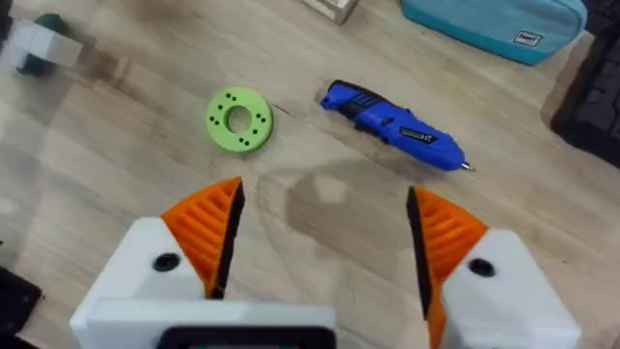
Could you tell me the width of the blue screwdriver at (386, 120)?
Best guess: 0.051 m.
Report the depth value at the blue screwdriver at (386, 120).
The blue screwdriver at (386, 120) sits about 0.461 m away.
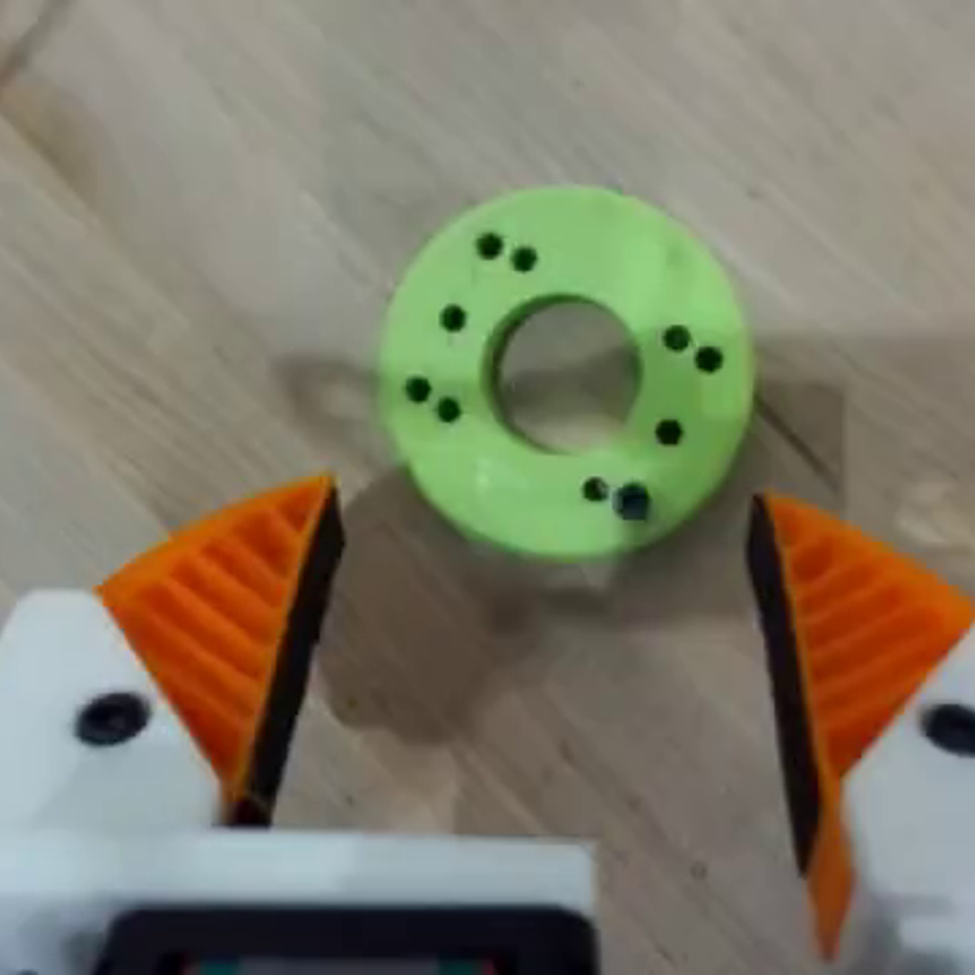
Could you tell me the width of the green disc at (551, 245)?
Best guess: 0.088 m.
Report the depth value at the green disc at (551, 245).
The green disc at (551, 245) sits about 0.233 m away.
